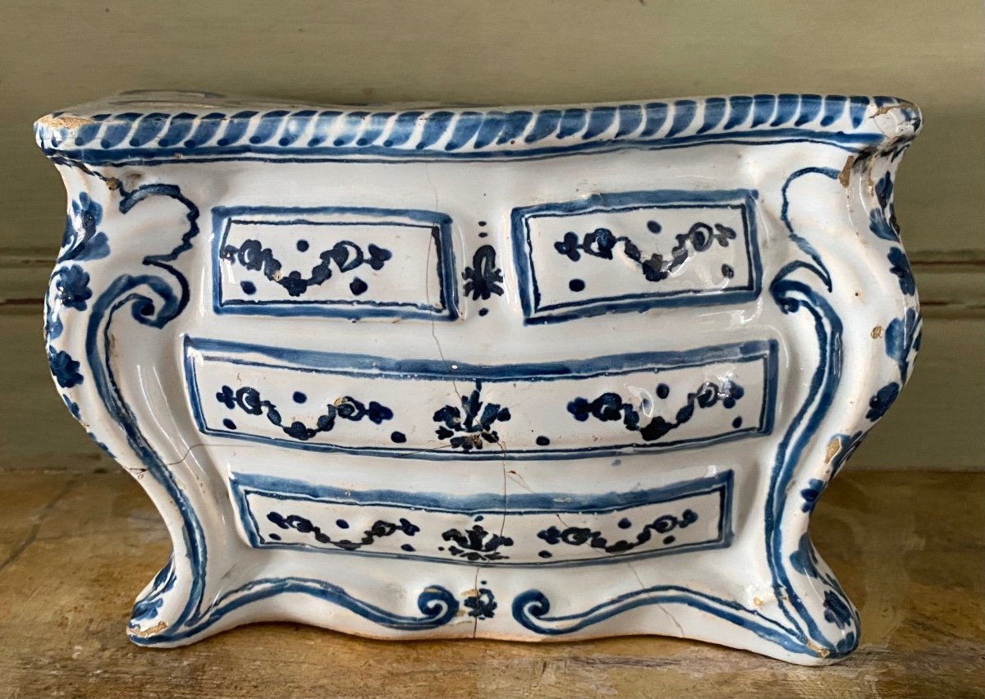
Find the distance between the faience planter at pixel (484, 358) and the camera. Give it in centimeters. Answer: Close to 38.5 cm.
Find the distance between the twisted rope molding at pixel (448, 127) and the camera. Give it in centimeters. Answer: Close to 37.6 cm.
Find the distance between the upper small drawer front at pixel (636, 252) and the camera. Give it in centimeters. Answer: Close to 38.4 cm.
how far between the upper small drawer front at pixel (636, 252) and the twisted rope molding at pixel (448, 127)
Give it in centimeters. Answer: Approximately 5.9 cm.
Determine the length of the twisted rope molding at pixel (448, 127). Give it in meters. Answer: 0.229 m end to end.
